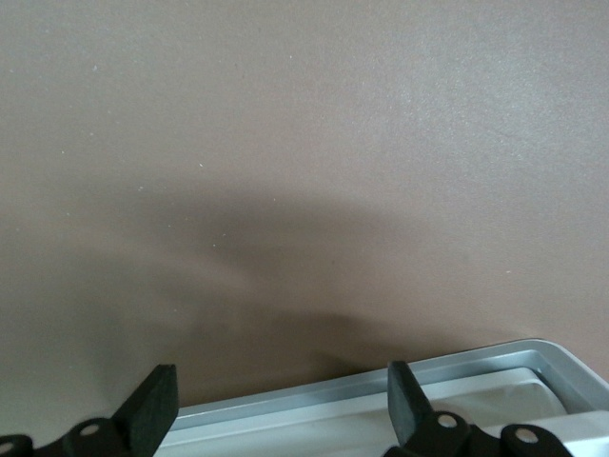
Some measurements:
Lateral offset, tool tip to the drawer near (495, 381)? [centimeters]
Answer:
Right by 10.3 cm.
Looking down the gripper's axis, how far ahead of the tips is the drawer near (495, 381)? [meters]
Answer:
0.016 m.
